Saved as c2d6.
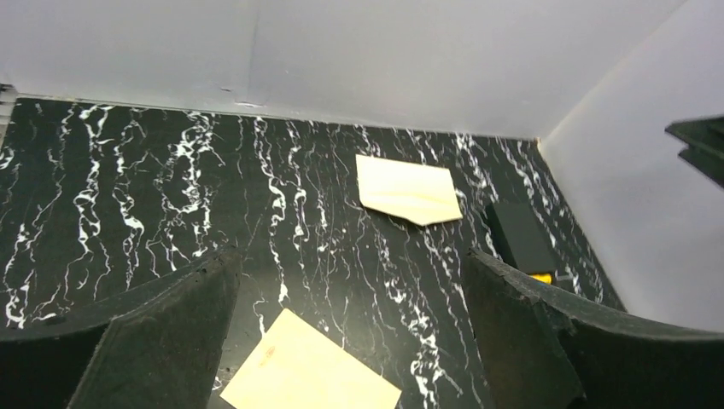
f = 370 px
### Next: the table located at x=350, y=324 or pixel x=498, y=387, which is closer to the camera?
pixel x=498, y=387

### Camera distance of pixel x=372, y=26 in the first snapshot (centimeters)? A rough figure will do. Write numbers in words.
sixty-four centimetres

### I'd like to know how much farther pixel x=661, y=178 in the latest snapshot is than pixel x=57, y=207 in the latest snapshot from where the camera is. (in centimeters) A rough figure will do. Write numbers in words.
twenty-four centimetres

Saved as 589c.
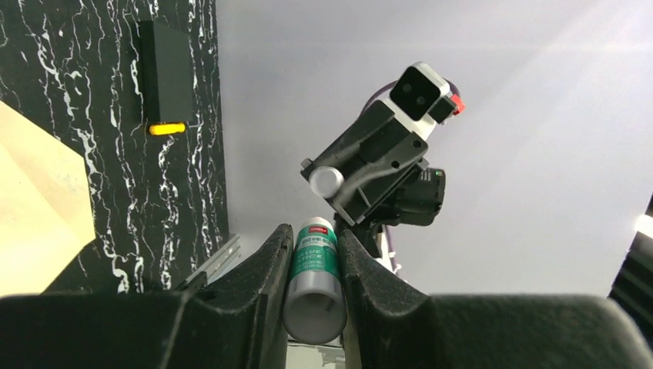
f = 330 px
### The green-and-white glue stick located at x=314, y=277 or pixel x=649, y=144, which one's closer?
the green-and-white glue stick located at x=314, y=277

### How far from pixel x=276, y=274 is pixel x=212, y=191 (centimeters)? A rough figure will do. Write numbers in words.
seventy-five centimetres

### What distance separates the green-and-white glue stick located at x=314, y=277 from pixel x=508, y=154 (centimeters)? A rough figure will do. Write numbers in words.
seventy-six centimetres

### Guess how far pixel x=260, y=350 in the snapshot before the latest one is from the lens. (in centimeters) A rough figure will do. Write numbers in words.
fifty centimetres

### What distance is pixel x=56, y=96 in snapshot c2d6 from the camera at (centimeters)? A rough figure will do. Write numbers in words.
sixty centimetres

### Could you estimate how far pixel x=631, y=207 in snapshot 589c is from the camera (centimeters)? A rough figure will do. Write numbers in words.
seventy-one centimetres

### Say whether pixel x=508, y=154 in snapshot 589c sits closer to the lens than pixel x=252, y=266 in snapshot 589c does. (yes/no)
no

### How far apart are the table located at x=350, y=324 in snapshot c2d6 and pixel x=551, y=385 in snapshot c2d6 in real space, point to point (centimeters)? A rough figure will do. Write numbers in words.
fifty-one centimetres

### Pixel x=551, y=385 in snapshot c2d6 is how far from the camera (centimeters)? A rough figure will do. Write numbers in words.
eight centimetres

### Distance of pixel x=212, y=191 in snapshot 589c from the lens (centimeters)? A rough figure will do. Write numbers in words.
seventy-nine centimetres

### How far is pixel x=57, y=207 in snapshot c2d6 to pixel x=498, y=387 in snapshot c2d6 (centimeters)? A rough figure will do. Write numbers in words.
sixty-one centimetres

